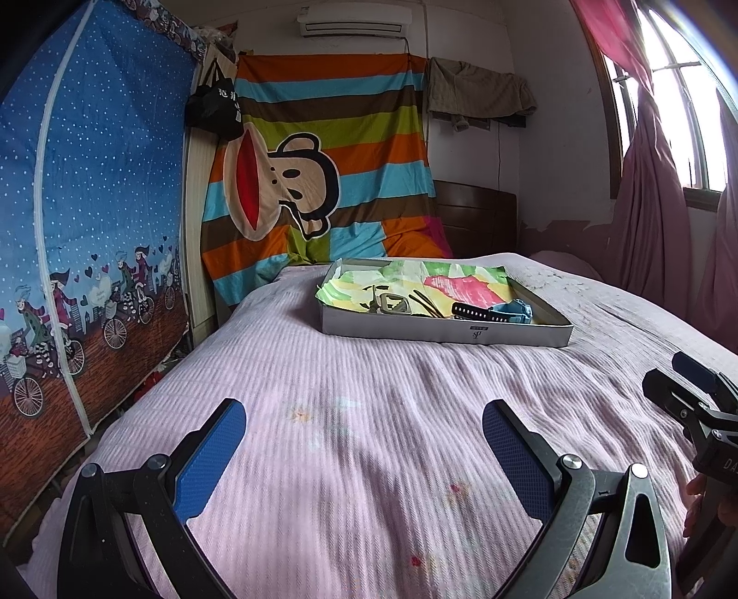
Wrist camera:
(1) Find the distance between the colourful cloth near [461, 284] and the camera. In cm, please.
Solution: 50.8cm.
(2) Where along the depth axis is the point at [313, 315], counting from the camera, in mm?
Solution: 348mm.
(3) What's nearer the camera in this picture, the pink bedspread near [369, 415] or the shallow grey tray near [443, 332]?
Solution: The pink bedspread.
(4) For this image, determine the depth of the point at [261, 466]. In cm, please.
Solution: 13.8cm.
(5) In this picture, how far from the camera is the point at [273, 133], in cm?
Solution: 131.7cm.
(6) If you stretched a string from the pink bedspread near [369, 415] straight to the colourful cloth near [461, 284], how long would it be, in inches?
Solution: 15.1in.
